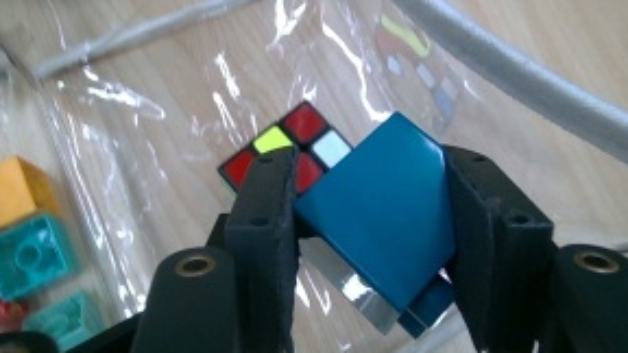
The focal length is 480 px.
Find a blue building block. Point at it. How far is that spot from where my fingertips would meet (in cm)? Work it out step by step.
Where the fingertips would meet: at (366, 187), depth: about 11.2 cm
Blue building block: at (29, 253), depth: about 23.1 cm
Ahead = object depth - fingertip depth = 23.1 - 11.2 = 11.9 cm
Right of the fingertips: about -15.6 cm
Down from the fingertips: about 4.2 cm
Distance = sqrt(ahead^2 + right^2 + down^2) = sqrt(11.9^2 + (-15.6)^2 + 4.2^2) = 20.1 cm
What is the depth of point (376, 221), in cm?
9.4
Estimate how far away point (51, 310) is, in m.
0.232
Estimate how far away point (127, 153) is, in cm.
27.1
